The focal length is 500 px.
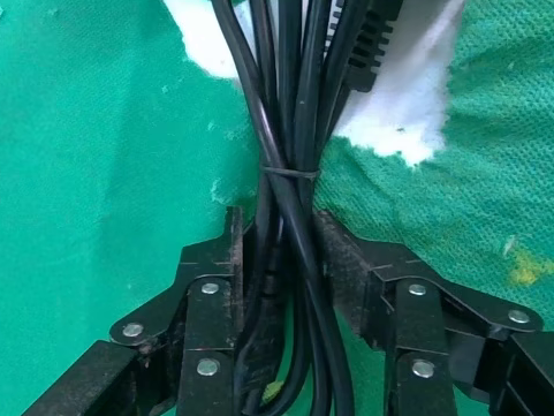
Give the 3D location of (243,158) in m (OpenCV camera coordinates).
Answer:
(-0.011, -0.016, 0.163)

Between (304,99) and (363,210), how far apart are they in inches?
1.59

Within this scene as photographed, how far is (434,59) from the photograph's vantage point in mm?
144

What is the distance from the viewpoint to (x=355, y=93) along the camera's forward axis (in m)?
0.15

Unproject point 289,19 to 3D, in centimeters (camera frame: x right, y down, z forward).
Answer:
(0.3, -4.9, 13.2)

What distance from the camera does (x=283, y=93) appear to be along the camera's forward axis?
0.447 ft

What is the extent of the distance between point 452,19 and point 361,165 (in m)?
0.05

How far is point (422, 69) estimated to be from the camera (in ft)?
0.48

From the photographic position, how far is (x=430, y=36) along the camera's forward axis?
142 millimetres

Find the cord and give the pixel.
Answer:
(285, 111)

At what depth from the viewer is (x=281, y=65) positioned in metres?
0.14

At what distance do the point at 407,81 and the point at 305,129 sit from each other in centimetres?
3.6

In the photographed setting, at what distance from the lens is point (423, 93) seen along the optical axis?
0.482 feet

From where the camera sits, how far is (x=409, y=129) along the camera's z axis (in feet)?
0.49
